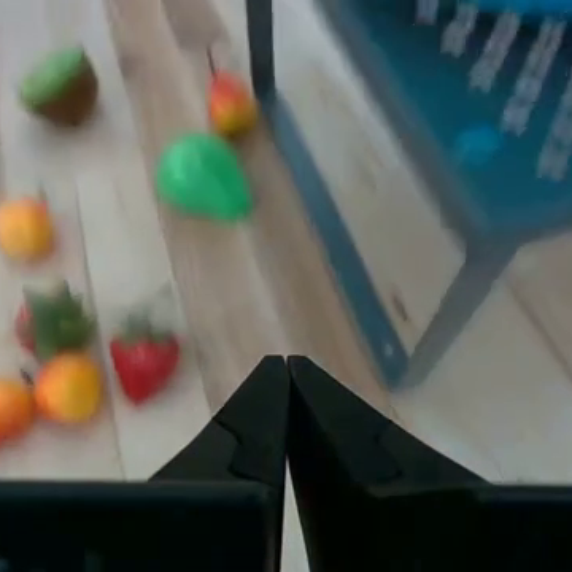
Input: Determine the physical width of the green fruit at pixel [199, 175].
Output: approximately 5.0 cm
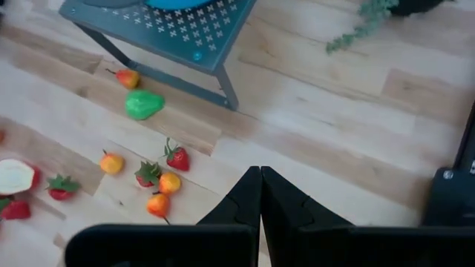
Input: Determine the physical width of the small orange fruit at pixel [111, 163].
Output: approximately 3.1 cm
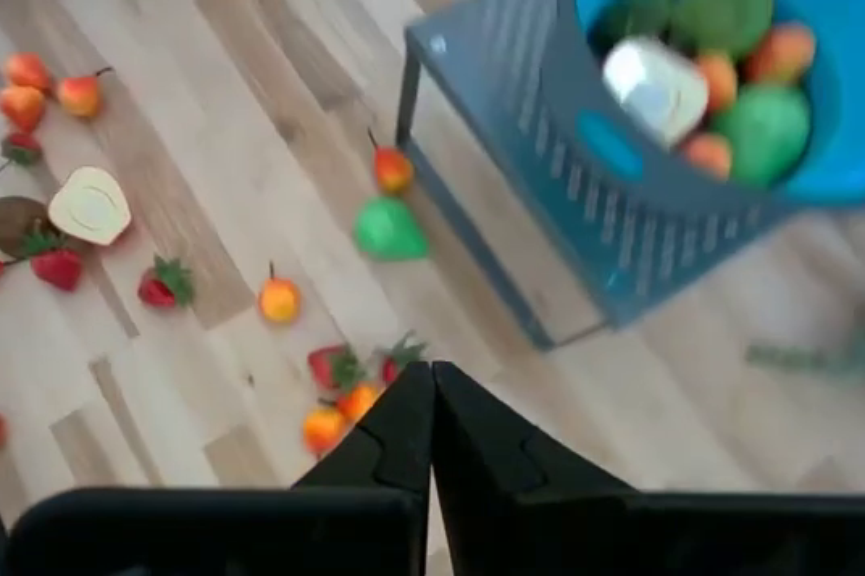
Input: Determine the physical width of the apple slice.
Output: approximately 5.4 cm
